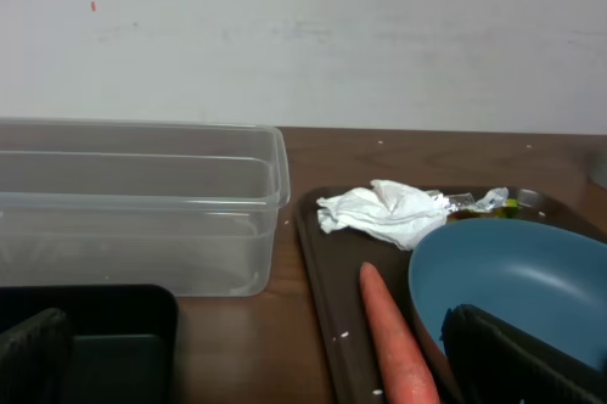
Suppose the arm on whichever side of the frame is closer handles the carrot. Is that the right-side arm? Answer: yes
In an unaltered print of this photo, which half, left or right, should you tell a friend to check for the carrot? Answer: right
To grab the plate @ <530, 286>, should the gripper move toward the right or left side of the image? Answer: right
